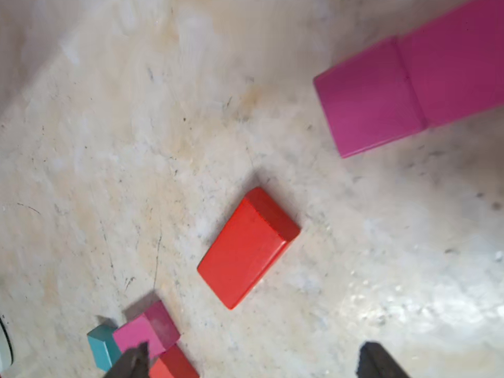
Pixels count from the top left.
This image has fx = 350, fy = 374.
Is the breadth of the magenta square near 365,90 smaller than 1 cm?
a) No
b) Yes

a)

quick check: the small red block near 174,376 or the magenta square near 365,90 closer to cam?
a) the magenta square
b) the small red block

a)

